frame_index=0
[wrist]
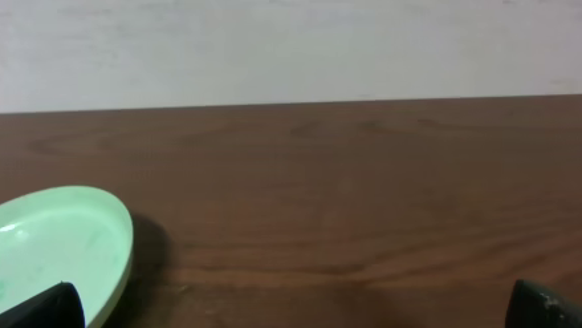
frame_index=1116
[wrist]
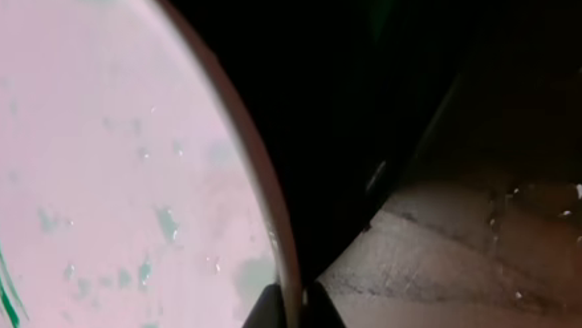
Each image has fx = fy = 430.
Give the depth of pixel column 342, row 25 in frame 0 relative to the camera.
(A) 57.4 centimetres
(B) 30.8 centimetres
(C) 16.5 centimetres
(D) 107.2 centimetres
A
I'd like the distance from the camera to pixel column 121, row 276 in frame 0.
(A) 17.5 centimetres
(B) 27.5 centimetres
B
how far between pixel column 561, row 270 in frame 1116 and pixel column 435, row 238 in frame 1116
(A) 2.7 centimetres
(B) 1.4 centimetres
A
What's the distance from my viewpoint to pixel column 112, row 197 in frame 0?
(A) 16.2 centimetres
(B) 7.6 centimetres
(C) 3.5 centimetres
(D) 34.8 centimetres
D
